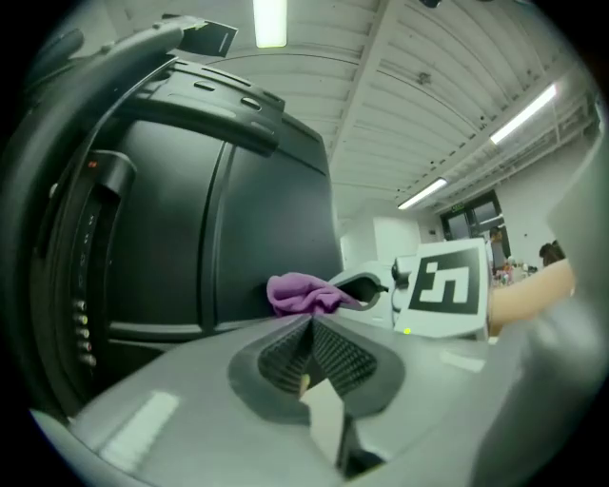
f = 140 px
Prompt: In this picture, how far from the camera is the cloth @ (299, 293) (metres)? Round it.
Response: ~0.18 m

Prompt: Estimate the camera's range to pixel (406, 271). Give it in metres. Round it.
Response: ~0.13 m

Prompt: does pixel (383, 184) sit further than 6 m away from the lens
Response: no

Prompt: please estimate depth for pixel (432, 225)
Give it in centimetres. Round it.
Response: ~327 cm

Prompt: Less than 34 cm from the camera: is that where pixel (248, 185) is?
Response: yes

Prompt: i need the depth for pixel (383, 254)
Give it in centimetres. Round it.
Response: ~303 cm

